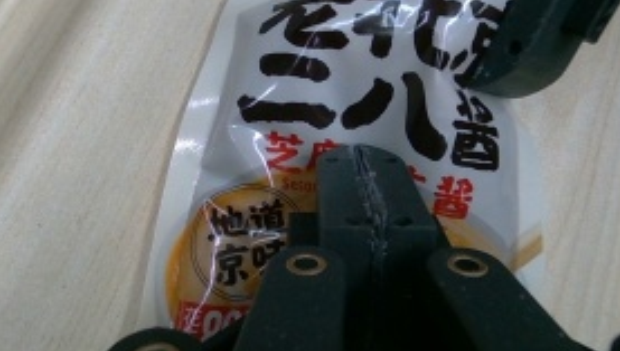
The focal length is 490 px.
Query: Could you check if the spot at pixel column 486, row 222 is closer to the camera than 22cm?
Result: Yes.
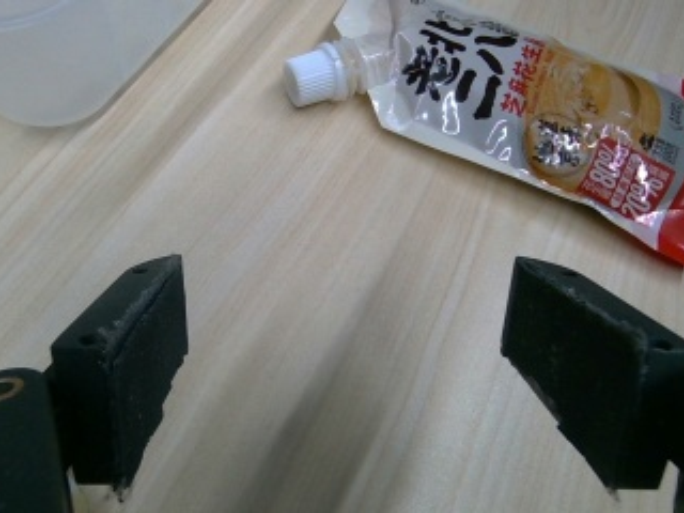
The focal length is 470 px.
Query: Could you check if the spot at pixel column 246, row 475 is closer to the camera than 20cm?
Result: Yes.
